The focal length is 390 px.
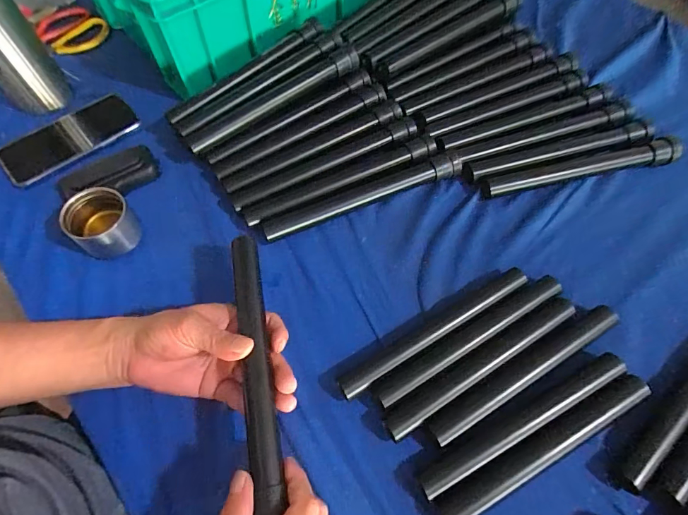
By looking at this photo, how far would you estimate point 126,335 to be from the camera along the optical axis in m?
0.34

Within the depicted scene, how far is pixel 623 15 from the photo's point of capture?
2.086 ft

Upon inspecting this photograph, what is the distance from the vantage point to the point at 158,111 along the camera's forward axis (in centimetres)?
50.8

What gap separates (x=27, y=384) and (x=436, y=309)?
0.37m

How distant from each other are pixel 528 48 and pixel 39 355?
69.2cm

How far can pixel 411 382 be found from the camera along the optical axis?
0.36 metres

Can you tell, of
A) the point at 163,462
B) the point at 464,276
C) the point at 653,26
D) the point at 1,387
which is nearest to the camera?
the point at 1,387

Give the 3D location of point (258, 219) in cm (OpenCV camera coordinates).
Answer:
(-9.7, -4.3, 44.4)

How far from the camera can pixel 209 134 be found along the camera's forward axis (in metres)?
0.47

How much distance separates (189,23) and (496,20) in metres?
0.43

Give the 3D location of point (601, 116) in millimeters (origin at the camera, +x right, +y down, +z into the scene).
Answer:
(333, -182, 507)

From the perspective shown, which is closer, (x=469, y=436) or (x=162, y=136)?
(x=469, y=436)

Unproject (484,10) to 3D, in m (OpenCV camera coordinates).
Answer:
(0.204, -0.360, 0.571)

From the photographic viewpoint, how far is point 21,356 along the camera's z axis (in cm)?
32.2

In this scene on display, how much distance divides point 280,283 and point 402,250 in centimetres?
14.2

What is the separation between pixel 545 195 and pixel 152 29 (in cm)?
50.6

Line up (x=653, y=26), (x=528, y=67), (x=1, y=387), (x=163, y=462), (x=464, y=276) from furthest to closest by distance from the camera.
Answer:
(x=653, y=26)
(x=528, y=67)
(x=464, y=276)
(x=163, y=462)
(x=1, y=387)

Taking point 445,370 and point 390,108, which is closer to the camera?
point 445,370

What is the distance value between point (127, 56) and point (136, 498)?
587 mm

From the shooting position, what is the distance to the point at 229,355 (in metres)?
0.31

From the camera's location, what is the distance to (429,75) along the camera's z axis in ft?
1.79

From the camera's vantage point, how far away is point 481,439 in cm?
33.7

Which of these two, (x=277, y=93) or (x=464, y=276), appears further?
(x=277, y=93)
